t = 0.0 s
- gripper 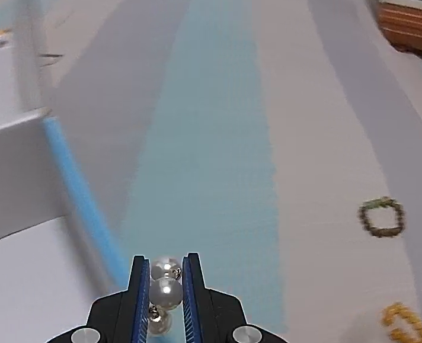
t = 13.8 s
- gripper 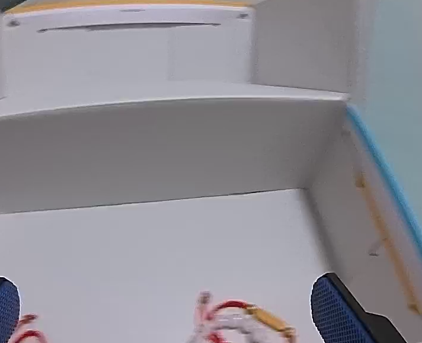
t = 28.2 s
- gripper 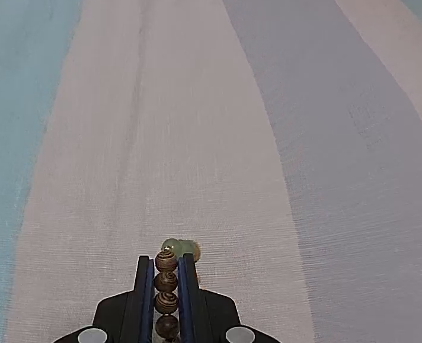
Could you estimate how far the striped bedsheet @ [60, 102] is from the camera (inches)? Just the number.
9.3
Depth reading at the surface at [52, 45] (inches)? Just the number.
10.9
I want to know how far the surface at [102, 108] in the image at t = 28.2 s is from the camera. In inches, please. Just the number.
9.3
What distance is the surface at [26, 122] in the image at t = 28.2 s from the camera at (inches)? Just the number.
8.7
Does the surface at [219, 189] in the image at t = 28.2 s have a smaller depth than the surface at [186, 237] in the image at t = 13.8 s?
yes
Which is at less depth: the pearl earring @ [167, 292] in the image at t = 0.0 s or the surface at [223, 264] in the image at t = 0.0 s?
pearl earring @ [167, 292] in the image at t = 0.0 s
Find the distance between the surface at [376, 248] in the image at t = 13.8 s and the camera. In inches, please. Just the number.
10.4
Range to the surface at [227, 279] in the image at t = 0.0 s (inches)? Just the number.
12.0
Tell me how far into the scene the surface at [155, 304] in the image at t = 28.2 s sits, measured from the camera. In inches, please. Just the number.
4.4
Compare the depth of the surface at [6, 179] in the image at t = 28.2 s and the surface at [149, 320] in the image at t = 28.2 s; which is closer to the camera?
surface at [149, 320] in the image at t = 28.2 s
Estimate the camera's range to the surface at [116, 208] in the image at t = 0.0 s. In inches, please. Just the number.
13.4
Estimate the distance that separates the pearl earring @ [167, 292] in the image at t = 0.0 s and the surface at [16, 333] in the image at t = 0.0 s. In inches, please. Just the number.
8.1
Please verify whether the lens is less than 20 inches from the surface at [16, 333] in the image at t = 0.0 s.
yes
